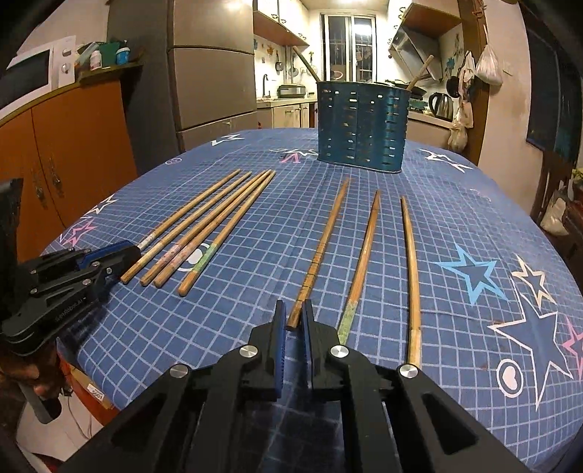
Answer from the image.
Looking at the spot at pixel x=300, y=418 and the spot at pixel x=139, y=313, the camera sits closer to the spot at pixel x=300, y=418.
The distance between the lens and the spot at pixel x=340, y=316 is 12.8 centimetres.
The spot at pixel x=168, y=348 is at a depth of 10.9 centimetres.
